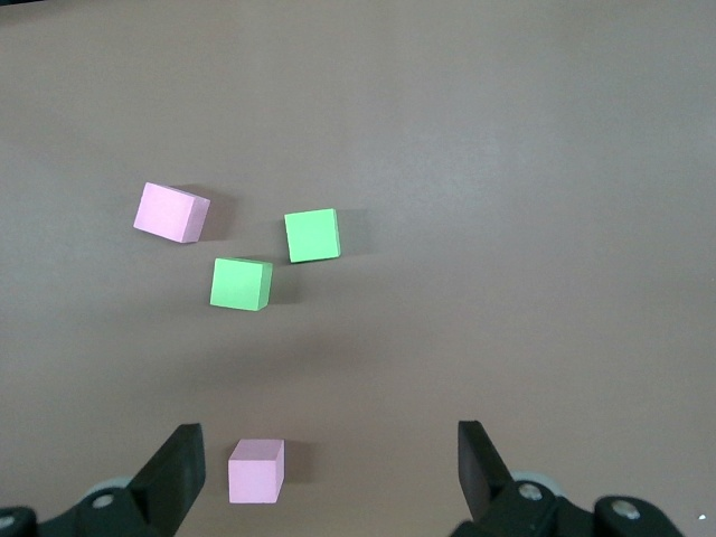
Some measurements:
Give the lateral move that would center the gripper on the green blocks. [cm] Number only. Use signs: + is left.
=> +13.3
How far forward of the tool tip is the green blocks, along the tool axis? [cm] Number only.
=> 37.5
